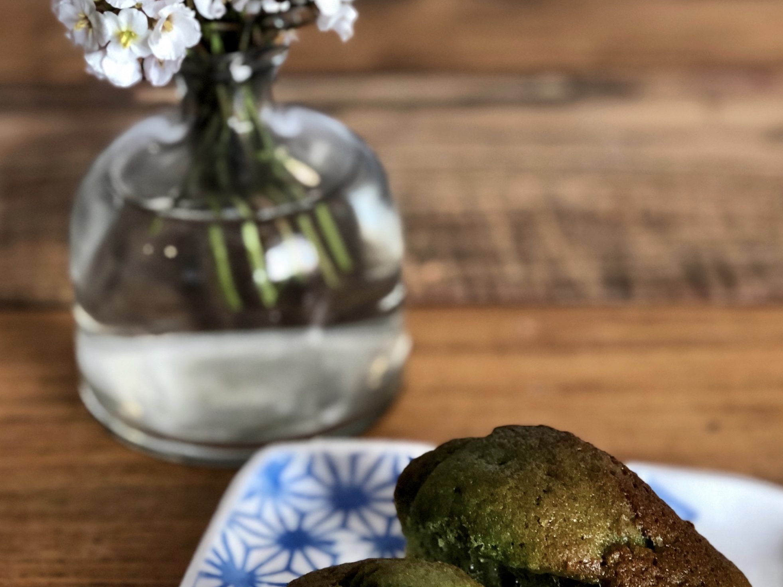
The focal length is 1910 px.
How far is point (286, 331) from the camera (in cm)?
44.4
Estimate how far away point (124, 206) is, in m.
0.428
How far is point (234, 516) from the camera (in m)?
0.413
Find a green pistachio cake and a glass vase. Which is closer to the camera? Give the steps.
Green pistachio cake: pixel (585, 564), depth ≈ 36.6 cm
Glass vase: pixel (237, 274), depth ≈ 43.1 cm
Comparison: 36.6 < 43.1
Closer: green pistachio cake
